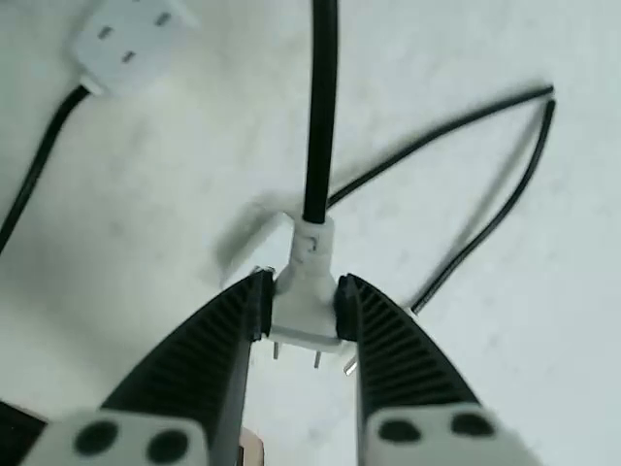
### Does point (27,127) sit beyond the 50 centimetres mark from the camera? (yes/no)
No

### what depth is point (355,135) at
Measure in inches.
8.5 inches, roughly.

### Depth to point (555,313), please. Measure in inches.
10.2 inches, roughly.

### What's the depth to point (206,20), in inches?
It's roughly 7.7 inches from the lens.

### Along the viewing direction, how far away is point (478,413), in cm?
The depth is 7.8 centimetres.

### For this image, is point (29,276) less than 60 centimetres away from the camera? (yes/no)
Yes

